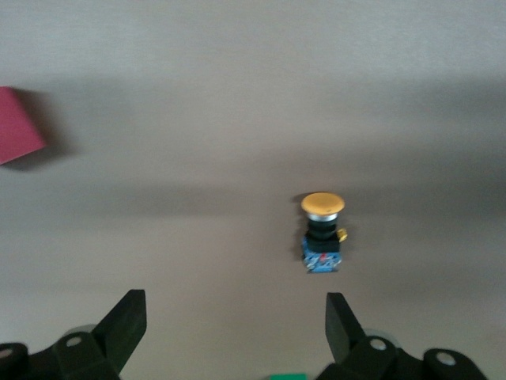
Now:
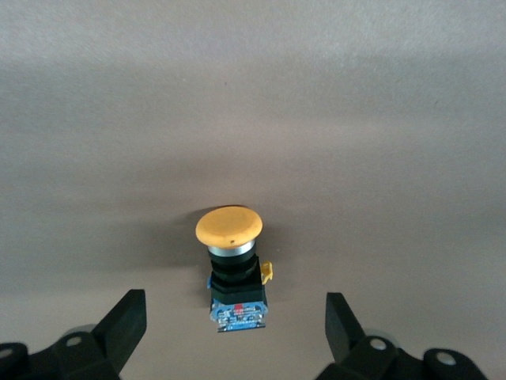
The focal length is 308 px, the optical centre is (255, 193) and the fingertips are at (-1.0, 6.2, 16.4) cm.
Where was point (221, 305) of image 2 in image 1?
[312, 253]
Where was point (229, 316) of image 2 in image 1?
[316, 261]
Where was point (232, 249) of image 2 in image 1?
[322, 217]
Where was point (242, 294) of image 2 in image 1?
[326, 247]
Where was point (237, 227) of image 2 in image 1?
[327, 204]
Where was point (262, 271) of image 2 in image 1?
[338, 234]
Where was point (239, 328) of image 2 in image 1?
[320, 271]
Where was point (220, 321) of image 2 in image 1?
[309, 265]
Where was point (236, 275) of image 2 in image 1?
[324, 234]
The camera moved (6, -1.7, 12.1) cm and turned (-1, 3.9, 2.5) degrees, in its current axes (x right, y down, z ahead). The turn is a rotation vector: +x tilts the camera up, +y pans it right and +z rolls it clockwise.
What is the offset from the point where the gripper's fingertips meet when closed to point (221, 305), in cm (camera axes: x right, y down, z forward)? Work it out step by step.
Match in image 1: (312, 253)
Lens distortion: small
Corrected for the turn = (312, 253) rotated by (1, -3.9, -2.5) degrees = (293, 245)
Disparity in x = 293 − 221 = 72 px
Pixels from centre = 293 − 255 = 38 px
Depth = (focal length × move right − pixels from centre × move ahead) ÷ disparity = (308 × 6 − 38 × 12.1) ÷ 72 = (1848 − 459.8) ÷ 72 = 1388.2 ÷ 72 = 19.3 cm
Right of the camera = (x − centre x) × depth ÷ focal length = (221 − 255) × 19.3 ÷ 308 = -2.1 cm
Down from the camera = (y − centre y) × depth ÷ focal length = (305 − 193) × 19.3 ÷ 308 = 7.0 cm
From the fingertips = (right, down, depth) − fingertips = (-2.1, 7.0, 19.3) − (-1.0, 6.2, 16.4) = (-1.1, 0.8, 2.9) cm
If I closed now, would that point be between the fingertips? no
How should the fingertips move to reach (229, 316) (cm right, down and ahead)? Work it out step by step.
Match in image 1: (316, 261)
Lens distortion: small
Corrected for the turn = (316, 261) rotated by (1, -3.9, -2.5) degrees = (297, 252)
Disparity in x = 297 − 229 = 68 px
Pixels from centre = 297 − 255 = 42 px
Depth = (focal length × move right − pixels from centre × move ahead) ÷ disparity = (308 × 6 − 42 × 12.1) ÷ 68 = (1848 − 508.2) ÷ 68 = 1339.8 ÷ 68 = 19.7 cm
Right of the camera = (x − centre x) × depth ÷ focal length = (229 − 255) × 19.7 ÷ 308 = -1.7 cm
Down from the camera = (y − centre y) × depth ÷ focal length = (316 − 193) × 19.7 ÷ 308 = 7.9 cm
From the fingertips = (right, down, depth) − fingertips = (-1.7, 7.9, 19.7) − (-1.0, 6.2, 16.4) = (-0.7, 1.7, 3.3) cm
If I closed now, would that point be between the fingertips? no
